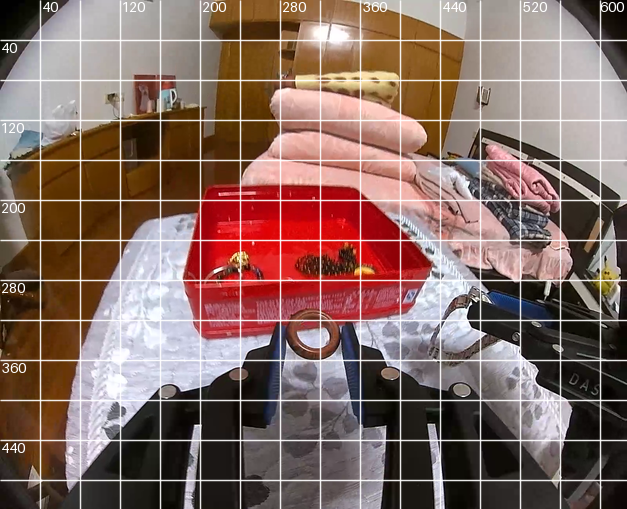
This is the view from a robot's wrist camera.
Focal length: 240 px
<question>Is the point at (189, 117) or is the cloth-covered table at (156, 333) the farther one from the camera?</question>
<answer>the point at (189, 117)</answer>
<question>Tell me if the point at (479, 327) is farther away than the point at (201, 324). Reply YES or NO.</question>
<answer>NO</answer>
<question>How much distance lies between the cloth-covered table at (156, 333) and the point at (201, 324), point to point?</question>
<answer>5.8 centimeters</answer>
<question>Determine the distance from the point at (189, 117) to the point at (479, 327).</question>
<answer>267.6 centimeters</answer>
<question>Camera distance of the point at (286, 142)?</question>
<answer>86.5 centimeters</answer>
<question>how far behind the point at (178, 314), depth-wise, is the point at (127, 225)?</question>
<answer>93.5 centimeters</answer>
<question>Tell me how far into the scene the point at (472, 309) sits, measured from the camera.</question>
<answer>12.6 centimeters</answer>
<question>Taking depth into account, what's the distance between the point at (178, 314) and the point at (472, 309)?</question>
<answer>25.9 centimeters</answer>
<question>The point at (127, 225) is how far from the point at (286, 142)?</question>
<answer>111.5 centimeters</answer>
